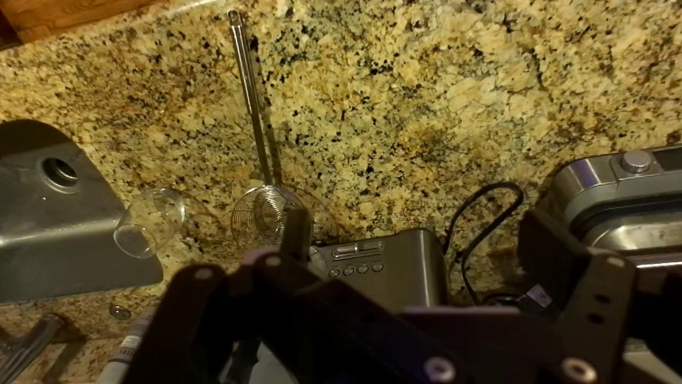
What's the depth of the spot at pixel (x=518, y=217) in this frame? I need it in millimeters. I'd say 633 mm.
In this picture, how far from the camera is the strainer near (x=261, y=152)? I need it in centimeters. Close to 59.0 cm.
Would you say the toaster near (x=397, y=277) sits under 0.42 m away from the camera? No
